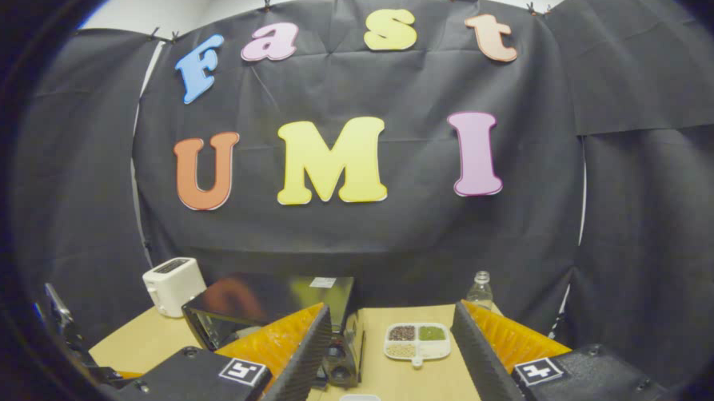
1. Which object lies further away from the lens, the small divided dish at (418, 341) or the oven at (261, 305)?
the small divided dish
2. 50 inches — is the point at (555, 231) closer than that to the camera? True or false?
true
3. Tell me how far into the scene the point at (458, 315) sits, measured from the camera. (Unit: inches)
4.9 inches
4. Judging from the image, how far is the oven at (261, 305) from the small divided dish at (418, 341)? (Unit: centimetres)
38.3 centimetres
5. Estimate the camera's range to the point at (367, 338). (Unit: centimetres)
57.4 centimetres
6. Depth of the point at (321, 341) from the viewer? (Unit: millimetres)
117 millimetres
